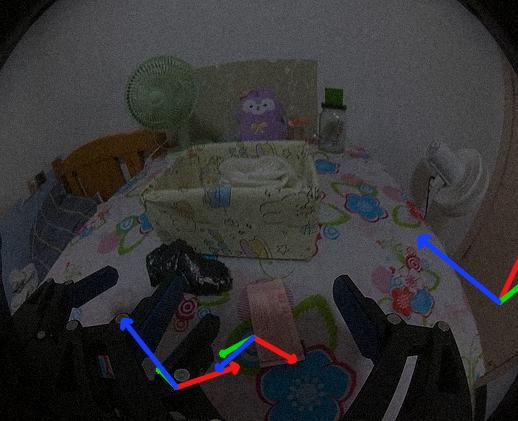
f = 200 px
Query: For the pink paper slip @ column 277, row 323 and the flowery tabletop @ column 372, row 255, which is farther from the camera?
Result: flowery tabletop
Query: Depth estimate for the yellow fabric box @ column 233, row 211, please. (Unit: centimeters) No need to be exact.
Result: 19
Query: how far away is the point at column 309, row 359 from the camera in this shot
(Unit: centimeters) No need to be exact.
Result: 14
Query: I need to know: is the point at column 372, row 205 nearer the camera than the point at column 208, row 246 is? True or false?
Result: false
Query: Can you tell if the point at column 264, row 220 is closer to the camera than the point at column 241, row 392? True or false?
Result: false
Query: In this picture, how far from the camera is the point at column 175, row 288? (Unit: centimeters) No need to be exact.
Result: 10
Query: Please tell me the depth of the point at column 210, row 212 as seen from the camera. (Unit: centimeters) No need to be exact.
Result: 20
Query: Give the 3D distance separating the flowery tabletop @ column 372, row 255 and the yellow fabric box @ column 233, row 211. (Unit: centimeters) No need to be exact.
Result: 18
